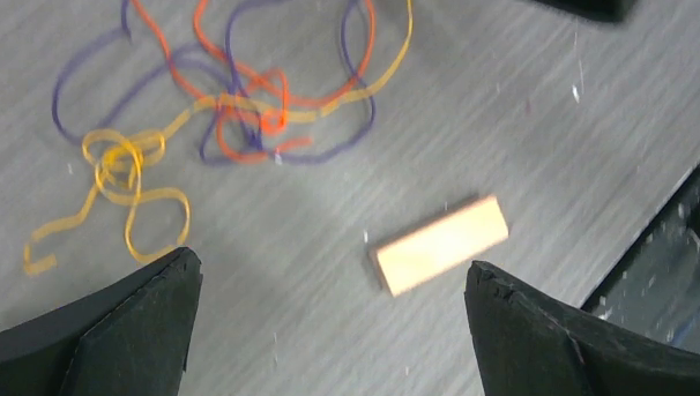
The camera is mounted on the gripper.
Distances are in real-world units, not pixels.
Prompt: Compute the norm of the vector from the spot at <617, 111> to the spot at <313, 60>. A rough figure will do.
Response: Roughly 20cm.

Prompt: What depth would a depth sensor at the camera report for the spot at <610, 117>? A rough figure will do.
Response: Roughly 31cm.

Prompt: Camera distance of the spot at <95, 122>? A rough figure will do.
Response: 23cm or so.

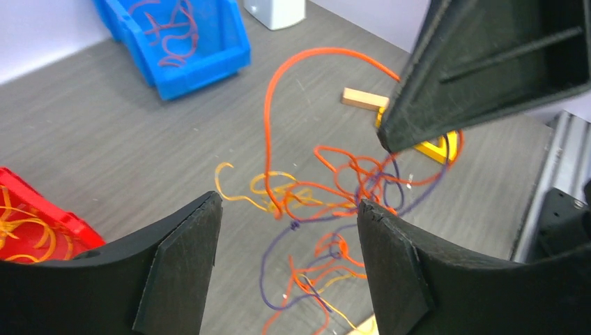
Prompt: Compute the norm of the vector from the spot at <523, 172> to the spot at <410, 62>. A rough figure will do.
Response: Roughly 45cm.

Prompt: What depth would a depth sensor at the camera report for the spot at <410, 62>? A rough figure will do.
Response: Roughly 13cm.

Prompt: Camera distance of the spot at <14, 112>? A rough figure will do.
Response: 42cm or so.

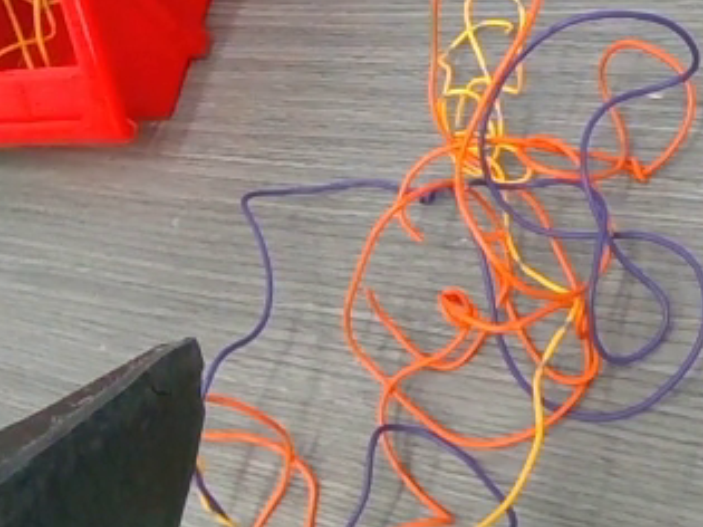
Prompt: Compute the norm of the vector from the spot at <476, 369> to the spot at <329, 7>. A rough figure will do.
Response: Roughly 17cm.

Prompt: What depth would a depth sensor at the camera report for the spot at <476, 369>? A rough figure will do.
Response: Roughly 28cm.

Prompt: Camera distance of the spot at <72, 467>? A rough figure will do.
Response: 11cm or so.

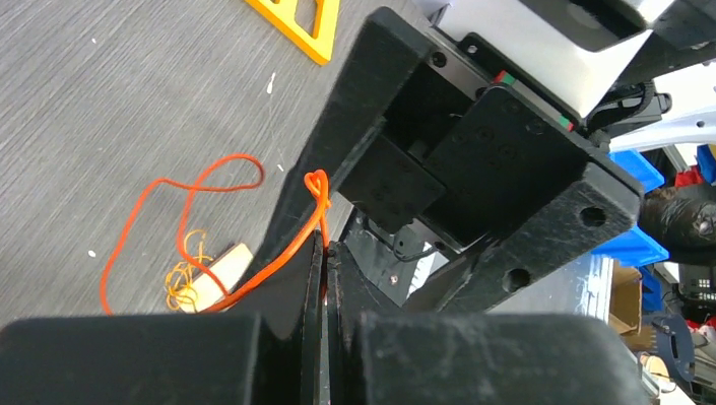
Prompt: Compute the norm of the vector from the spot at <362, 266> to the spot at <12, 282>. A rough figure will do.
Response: Roughly 31cm.

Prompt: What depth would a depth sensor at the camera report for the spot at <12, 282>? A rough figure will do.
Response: Roughly 29cm.

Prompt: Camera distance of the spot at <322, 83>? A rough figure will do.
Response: 50cm or so.

